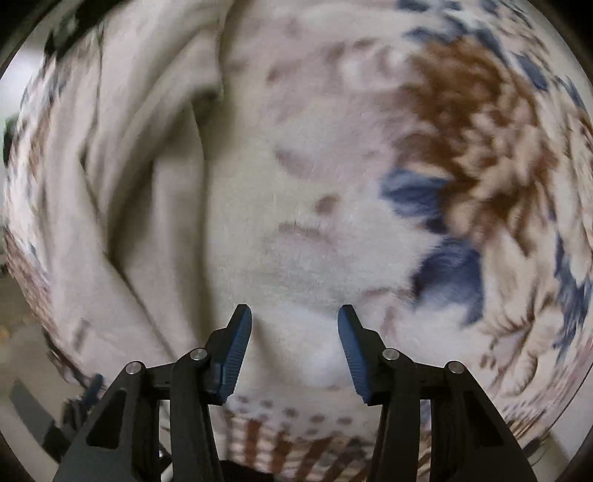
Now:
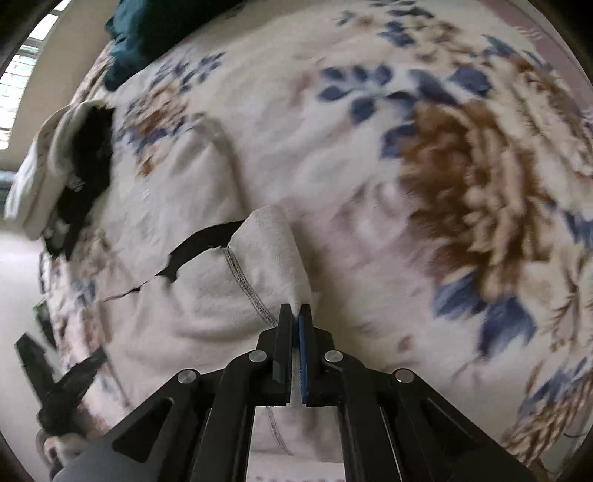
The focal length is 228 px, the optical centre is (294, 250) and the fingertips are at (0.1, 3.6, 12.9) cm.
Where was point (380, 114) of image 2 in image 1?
[427, 16]
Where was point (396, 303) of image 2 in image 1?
[341, 149]
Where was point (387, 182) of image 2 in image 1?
[399, 49]
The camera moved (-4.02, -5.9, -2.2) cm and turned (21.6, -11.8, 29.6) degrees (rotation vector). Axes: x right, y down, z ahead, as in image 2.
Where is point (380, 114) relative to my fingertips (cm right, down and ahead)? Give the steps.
Same point in image 1: (427, 16)
Lens distortion: too large to triangulate
Depth by eye ≈ 14.7 cm
Right of the camera ≈ 6.8 cm
Down from the camera ≈ -10.8 cm
Offset = (right, down, depth) - fingertips = (6.8, -10.8, 14.7) - (0.1, 3.6, 12.9) = (6.7, -14.4, 1.8) cm
Between the fingers? no
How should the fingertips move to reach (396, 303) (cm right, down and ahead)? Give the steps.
Same point in image 1: (341, 149)
Lens distortion: too large to triangulate
Depth by eye ≈ 14.2 cm
Right of the camera ≈ 6.9 cm
Down from the camera ≈ 3.6 cm
Offset = (right, down, depth) - fingertips = (6.9, 3.6, 14.2) - (0.1, 3.6, 12.9) = (6.8, 0.0, 1.3) cm
Between the fingers? no
